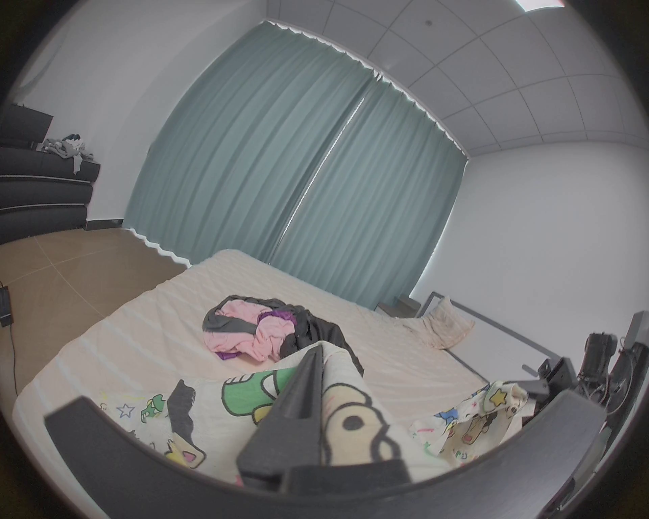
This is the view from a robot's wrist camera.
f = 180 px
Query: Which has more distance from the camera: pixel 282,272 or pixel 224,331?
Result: Pixel 282,272
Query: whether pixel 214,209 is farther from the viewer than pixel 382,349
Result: Yep
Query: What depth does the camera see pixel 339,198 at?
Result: Roughly 1.58 metres
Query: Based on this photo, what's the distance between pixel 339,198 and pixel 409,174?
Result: Roughly 0.89 metres
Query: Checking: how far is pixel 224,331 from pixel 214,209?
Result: Roughly 1.38 metres
